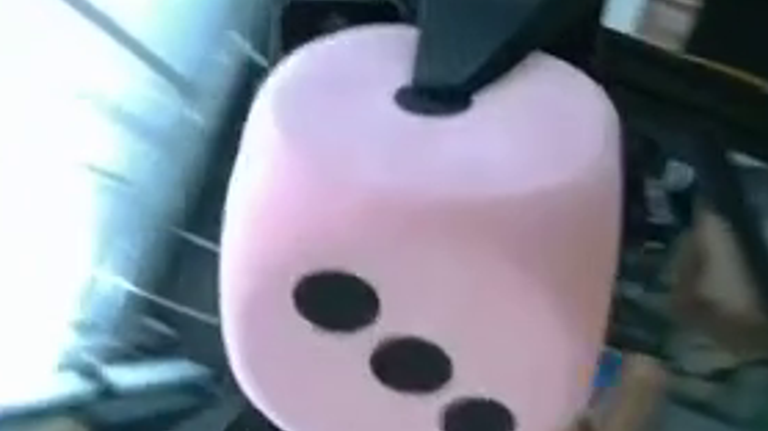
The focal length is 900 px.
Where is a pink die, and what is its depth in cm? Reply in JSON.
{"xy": [415, 244], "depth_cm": 17.0}
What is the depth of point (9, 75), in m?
3.26
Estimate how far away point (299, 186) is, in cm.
16.6
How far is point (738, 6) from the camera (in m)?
3.54
